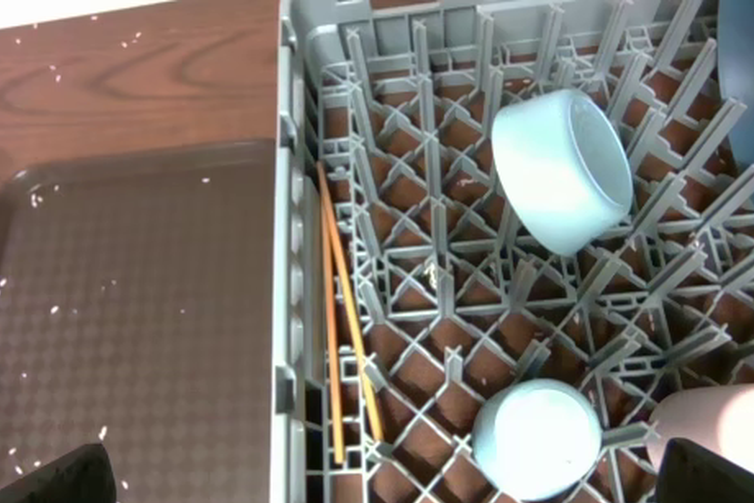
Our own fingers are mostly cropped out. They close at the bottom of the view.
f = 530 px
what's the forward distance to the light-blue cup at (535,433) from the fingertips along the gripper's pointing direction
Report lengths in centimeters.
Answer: 16.0 cm.
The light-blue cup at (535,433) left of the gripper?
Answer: No.
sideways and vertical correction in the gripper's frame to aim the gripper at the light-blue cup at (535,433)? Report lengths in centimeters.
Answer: Right 8.0 cm and down 11.9 cm.
